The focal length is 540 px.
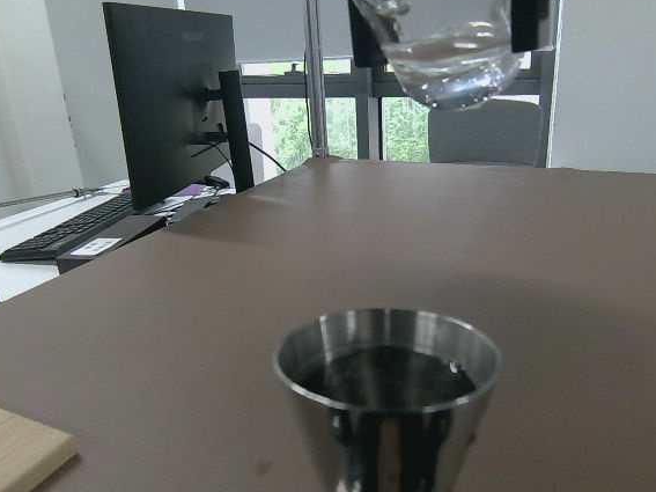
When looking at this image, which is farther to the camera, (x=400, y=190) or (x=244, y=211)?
(x=400, y=190)

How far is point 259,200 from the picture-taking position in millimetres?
1030

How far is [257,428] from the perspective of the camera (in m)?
0.416

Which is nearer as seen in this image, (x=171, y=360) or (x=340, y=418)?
(x=340, y=418)

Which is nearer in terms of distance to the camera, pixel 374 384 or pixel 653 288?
pixel 374 384

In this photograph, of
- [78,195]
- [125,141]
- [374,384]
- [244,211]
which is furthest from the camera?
[78,195]

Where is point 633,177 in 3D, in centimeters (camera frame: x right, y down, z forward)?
(59.5, -13.3, 103.5)

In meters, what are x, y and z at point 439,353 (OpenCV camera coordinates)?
(0.025, 0.024, 0.121)

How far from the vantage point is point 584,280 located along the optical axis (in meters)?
0.623

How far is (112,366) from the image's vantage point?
51.2 centimetres

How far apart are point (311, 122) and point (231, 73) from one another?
1.012 feet

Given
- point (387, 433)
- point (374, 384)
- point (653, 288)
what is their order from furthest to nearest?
point (653, 288) > point (374, 384) > point (387, 433)

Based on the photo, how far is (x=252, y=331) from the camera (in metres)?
0.558

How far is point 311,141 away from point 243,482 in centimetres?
105.6

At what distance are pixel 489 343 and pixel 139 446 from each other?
0.368m

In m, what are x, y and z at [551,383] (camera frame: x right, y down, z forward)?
(0.187, 0.115, 0.446)

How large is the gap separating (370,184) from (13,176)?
1950mm

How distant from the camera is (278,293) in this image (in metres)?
0.641

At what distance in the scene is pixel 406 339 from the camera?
126 millimetres

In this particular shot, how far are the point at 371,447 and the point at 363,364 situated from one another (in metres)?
0.028

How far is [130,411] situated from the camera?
446 millimetres

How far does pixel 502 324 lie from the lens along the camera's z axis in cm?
54.1

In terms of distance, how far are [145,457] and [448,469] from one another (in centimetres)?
34.7
